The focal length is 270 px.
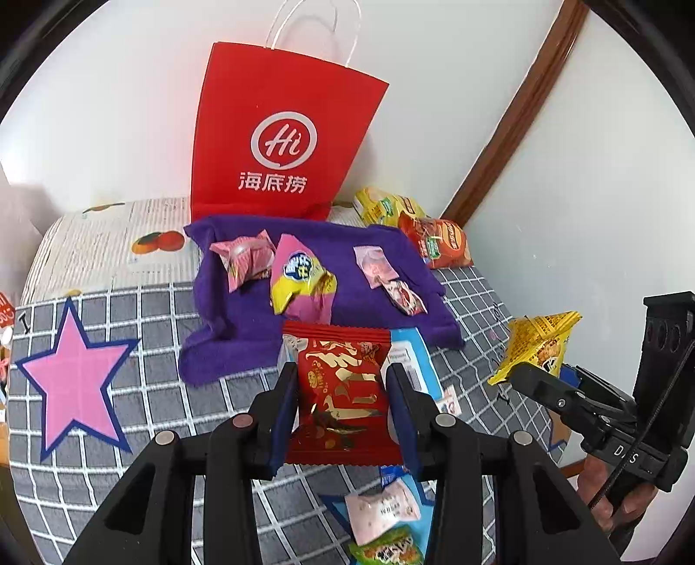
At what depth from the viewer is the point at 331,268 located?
0.398 metres

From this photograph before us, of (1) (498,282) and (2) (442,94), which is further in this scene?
(1) (498,282)

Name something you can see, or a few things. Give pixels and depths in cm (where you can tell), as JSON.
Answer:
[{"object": "pink packets", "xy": [243, 257], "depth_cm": 28.1}, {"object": "grey checked bed cover", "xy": [143, 391], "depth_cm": 19.7}, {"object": "blue box", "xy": [411, 357], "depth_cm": 27.4}, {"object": "red paper bag", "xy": [282, 135], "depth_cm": 27.9}, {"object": "purple towel", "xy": [243, 339]}]

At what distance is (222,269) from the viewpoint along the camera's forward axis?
312mm

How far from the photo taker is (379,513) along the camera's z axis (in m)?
0.190

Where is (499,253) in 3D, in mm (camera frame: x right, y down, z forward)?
(451, -138, 667)

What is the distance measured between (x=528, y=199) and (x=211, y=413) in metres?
0.804

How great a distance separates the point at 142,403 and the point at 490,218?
0.858 meters

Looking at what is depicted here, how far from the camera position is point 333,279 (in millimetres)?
360

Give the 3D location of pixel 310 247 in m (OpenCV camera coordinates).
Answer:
(-0.049, -0.083, 0.406)

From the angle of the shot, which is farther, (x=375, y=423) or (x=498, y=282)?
(x=498, y=282)

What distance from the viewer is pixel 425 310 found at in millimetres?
406

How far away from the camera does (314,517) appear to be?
18.6cm

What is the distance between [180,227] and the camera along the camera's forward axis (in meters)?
0.345

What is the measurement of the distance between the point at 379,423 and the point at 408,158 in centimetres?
59.4

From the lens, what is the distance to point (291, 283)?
0.935 ft

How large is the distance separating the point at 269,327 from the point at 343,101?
293 mm

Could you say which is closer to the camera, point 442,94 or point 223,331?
point 223,331
